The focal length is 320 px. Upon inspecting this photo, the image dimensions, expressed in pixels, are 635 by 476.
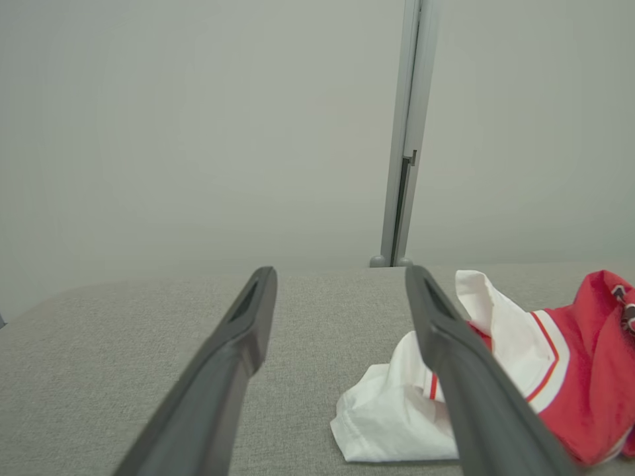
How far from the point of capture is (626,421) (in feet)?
0.565

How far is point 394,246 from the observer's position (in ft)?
2.696

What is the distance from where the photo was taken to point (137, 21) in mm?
620

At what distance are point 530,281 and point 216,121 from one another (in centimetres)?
64.7

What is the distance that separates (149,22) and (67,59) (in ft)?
0.565

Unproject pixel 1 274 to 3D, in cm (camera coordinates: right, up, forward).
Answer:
(-75.3, -8.6, 80.6)

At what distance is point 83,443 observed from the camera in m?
0.233

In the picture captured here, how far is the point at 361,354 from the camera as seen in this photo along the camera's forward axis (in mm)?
303

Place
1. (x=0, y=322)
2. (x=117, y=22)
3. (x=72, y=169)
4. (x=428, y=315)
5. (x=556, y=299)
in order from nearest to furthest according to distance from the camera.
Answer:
(x=428, y=315)
(x=556, y=299)
(x=117, y=22)
(x=72, y=169)
(x=0, y=322)

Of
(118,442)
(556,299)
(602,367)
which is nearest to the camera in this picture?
(602,367)

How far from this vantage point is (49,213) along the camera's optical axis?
0.752 meters

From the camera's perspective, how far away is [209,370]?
68mm

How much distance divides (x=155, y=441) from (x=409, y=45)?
0.752 m

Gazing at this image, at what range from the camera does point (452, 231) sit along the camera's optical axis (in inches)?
30.98

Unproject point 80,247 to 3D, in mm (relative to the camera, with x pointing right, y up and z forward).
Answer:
(-548, -23, 787)

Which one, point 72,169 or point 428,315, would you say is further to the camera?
point 72,169

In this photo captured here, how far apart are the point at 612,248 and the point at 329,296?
2.952ft

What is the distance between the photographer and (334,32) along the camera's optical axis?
0.633 m

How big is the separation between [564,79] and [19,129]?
3.714 feet

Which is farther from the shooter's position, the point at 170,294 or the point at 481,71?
the point at 481,71

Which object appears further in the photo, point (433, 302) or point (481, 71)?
point (481, 71)

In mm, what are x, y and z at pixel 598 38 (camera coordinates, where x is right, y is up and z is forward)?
(585, 422, 618)

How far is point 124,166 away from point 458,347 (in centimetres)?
80.2
